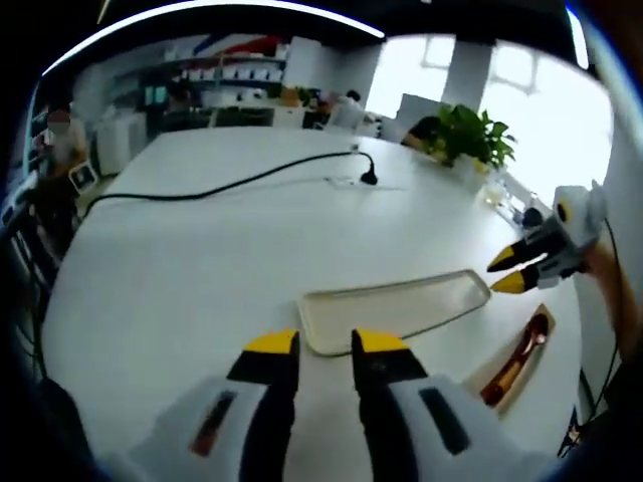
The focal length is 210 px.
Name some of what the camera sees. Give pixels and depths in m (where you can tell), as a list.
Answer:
- potted plant (471, 136): 0.660 m
- brown spoon (520, 346)
- plug (367, 178): 0.404 m

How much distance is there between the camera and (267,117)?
251.9 centimetres

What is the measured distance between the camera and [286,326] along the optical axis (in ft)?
0.464

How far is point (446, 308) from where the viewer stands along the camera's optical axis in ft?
0.597

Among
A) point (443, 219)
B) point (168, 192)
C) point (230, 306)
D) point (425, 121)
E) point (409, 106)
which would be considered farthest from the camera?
point (409, 106)

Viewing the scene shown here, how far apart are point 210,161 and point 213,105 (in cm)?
266.1

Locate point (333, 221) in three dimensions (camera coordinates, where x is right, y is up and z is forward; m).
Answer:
(0.007, 0.020, 0.268)

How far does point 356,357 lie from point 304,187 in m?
0.284

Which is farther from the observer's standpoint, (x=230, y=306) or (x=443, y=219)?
(x=443, y=219)

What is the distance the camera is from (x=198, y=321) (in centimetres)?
12.3

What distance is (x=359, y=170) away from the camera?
0.473 metres

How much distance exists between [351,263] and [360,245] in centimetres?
3.5

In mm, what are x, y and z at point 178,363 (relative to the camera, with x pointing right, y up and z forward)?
(-99, -83, 93)

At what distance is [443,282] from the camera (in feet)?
0.703

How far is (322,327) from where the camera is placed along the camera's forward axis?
14.7cm

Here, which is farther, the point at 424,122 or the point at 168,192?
the point at 424,122

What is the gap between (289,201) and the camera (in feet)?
0.941

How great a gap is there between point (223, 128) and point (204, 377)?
2.708 feet
